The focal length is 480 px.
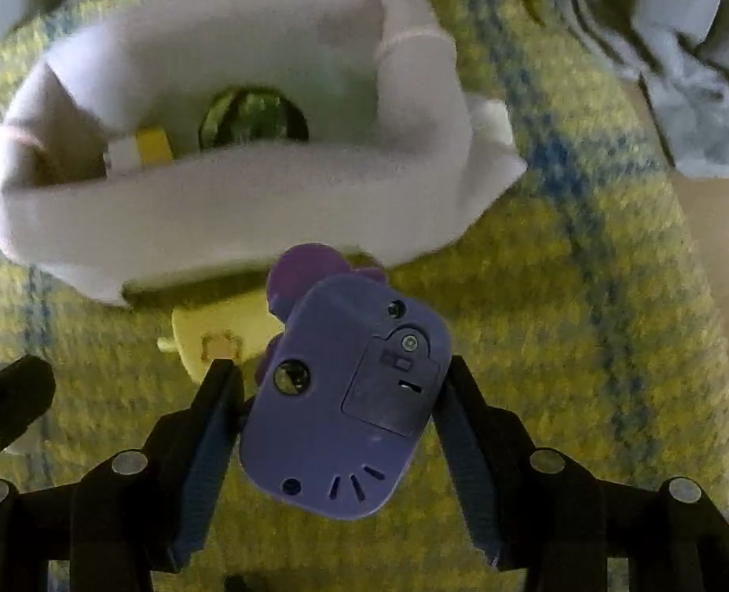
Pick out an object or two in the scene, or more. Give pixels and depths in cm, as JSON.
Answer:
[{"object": "purple toy", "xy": [345, 405], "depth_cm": 10.7}]

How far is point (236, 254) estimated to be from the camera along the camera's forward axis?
0.703 feet

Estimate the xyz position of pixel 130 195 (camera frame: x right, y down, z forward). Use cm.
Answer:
(-9.3, -3.8, 17.5)

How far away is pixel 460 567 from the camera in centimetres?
22.5

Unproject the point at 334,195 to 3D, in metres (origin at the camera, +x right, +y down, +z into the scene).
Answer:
(-0.011, -0.038, 0.180)

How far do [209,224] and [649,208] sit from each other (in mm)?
271

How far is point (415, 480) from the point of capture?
240 mm

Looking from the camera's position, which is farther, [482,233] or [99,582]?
[482,233]

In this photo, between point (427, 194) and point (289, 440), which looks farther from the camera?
point (427, 194)

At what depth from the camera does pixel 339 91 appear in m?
0.265

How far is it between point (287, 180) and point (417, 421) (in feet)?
0.351

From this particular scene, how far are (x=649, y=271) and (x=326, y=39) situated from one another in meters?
0.241

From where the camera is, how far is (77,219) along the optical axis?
0.176 m

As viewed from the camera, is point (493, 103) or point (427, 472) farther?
point (493, 103)

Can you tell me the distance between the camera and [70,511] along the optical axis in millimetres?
68

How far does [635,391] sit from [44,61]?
1.285ft

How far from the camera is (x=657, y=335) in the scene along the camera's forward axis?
0.256 meters

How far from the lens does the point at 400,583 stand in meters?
0.224
